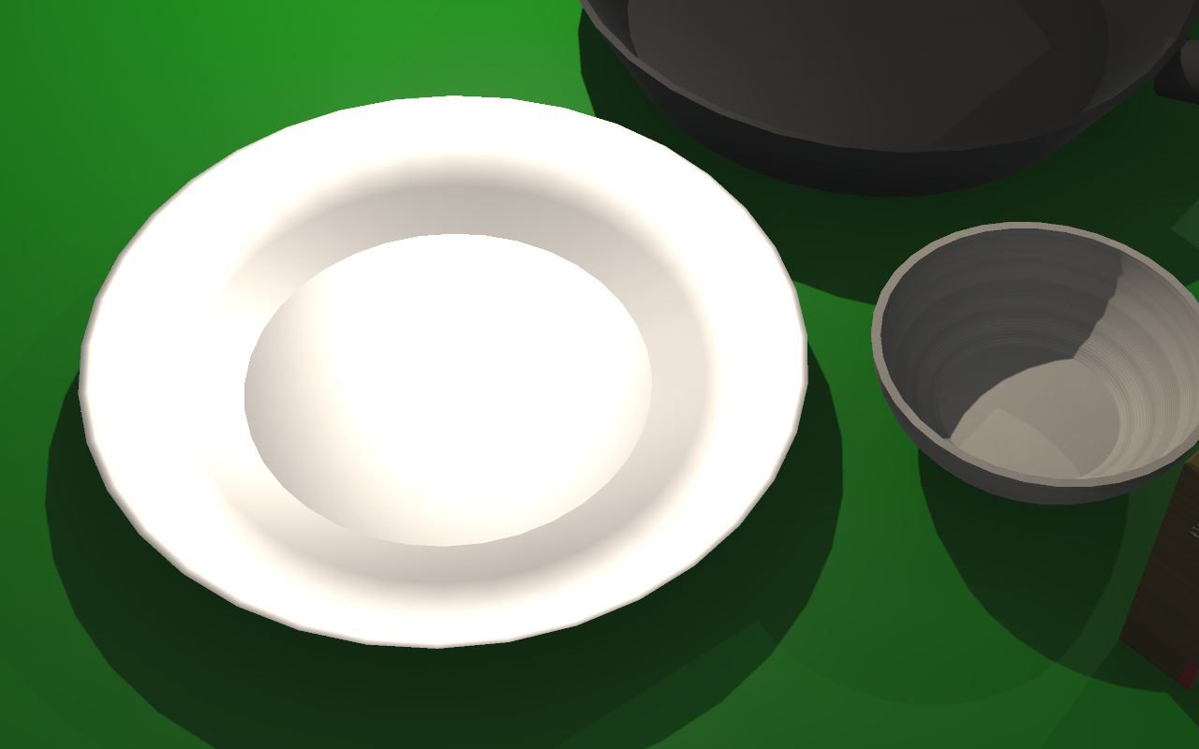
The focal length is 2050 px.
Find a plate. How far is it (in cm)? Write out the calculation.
Location: (443, 372)
Edge pixels: (80, 351), (805, 392)
Span in the image = sqrt((805 - 80)^2 + (392 - 351)^2) = 726 px
True span ≈ 23.1 cm
Depth = focal length * true span / span in the image = 2050 * 23.1 / 726 = 65.2 cm
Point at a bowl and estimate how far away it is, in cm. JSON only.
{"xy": [1041, 361], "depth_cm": 68.0}
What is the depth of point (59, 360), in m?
0.681
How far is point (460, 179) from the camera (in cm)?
72.3
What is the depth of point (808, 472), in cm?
65.4
